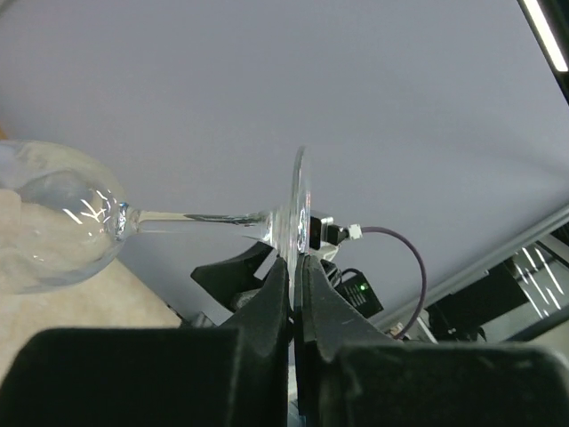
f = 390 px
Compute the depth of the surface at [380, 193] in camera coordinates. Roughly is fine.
33 inches
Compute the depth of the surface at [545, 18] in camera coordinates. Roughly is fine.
96 inches
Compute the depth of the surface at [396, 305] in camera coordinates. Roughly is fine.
37 inches
